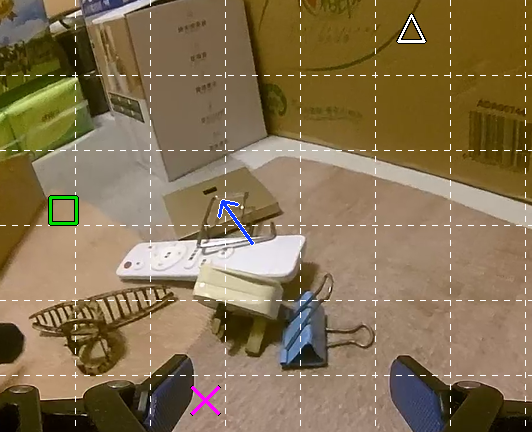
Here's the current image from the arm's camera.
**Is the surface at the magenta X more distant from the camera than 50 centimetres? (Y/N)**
N.

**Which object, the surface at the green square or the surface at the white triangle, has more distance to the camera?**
surface at the green square

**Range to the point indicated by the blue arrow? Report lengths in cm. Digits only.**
37.9

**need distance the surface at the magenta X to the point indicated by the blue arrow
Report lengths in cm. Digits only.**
19.2

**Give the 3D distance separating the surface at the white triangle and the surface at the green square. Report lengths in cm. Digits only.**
39.0

